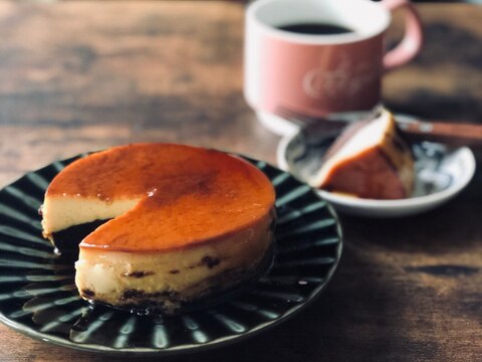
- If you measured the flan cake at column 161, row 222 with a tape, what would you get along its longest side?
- It comes to about 0.109 m.
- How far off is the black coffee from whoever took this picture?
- Approximately 0.708 m.
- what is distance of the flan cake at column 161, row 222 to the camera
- Close to 0.500 m.
